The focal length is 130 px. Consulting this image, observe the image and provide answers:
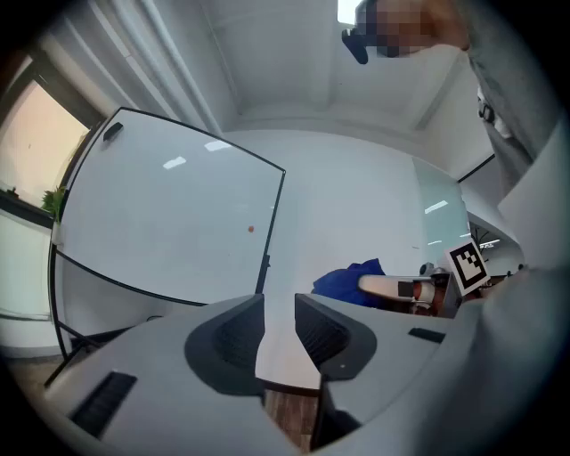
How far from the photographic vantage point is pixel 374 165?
1.157 m

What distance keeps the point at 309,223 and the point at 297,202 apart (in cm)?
21.0

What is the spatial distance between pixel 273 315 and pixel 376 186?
141.7 cm

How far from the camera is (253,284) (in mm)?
718

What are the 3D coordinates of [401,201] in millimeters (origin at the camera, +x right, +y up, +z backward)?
(1107, 254, -1032)

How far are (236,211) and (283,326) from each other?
34.35 inches

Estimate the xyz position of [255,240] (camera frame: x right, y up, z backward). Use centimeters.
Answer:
(-16.8, -6.6, -74.6)

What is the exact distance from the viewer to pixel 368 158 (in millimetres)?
1183

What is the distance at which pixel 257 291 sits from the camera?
2.374ft

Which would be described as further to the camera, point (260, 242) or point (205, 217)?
point (260, 242)

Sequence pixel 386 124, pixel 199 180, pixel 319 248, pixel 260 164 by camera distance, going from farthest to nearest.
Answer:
1. pixel 386 124
2. pixel 319 248
3. pixel 260 164
4. pixel 199 180

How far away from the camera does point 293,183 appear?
115.0 centimetres

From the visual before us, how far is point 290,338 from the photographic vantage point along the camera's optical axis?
83.9 cm

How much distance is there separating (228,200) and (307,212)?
628mm

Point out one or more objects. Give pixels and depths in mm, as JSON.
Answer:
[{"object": "whiteboard", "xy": [169, 223], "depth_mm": 514}]

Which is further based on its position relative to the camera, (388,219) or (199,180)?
(388,219)

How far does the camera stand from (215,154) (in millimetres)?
648

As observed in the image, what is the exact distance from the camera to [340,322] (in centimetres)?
6.0
